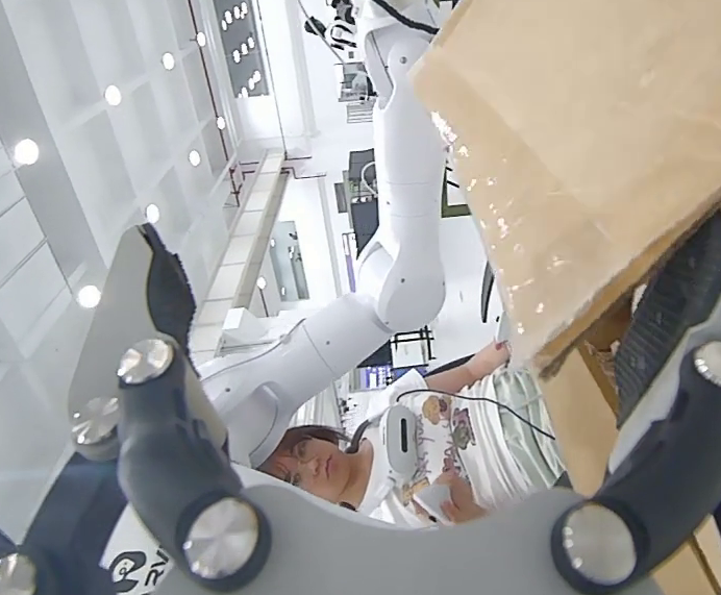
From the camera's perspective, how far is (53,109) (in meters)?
4.940

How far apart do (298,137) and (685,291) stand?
24.395 feet

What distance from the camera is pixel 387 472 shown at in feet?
3.817

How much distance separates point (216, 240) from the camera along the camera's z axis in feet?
23.935

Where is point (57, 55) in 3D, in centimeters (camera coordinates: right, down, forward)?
(-307.4, -239.5, 492.8)

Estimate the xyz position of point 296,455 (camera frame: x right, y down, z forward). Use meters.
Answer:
(-0.140, 0.333, 1.170)

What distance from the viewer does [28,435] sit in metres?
5.058

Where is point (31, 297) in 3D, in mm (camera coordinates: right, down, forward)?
(-3081, -19, 5057)

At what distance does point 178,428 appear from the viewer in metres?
0.080

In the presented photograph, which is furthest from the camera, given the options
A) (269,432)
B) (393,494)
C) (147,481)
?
(393,494)

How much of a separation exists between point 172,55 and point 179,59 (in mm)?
122

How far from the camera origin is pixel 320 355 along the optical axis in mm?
671

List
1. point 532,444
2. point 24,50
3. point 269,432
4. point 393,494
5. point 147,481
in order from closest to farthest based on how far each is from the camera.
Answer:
1. point 147,481
2. point 269,432
3. point 532,444
4. point 393,494
5. point 24,50

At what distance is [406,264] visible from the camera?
0.616m

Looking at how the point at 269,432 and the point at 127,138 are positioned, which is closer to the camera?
the point at 269,432

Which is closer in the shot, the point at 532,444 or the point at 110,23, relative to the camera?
the point at 532,444

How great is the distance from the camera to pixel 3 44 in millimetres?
4517

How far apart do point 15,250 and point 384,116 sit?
5.431 m

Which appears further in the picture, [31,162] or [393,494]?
[31,162]

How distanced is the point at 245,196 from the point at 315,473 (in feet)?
21.830

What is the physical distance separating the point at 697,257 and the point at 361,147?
280.04 inches

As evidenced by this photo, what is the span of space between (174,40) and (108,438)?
7789 mm

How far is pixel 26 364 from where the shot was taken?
4986 millimetres
